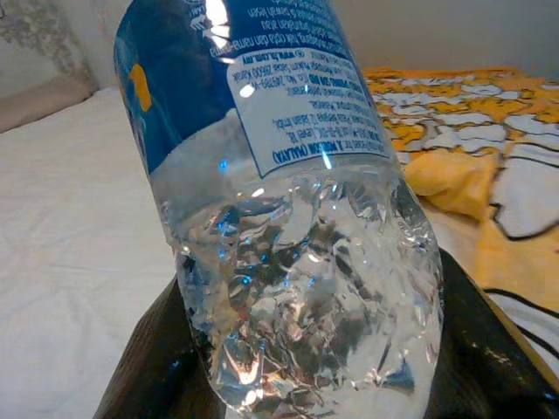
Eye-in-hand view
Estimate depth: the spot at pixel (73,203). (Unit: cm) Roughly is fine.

Measured from the camera, the spot at pixel (73,203) is 53 cm away.

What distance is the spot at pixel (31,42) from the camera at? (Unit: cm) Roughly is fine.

The estimated depth of the spot at pixel (31,42) from the camera is 108 cm.

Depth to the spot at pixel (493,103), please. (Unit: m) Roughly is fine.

Looking through the camera, the spot at pixel (493,103) is about 0.83 m away.

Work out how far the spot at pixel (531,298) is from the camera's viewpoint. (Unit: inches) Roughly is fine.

The spot at pixel (531,298) appears at a camera distance of 11 in.

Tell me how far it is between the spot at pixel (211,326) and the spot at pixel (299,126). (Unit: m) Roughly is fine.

Between the spot at pixel (211,326) and the spot at pixel (299,126), the distance is 0.04 m.

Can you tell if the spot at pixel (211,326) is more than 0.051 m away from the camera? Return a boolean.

true

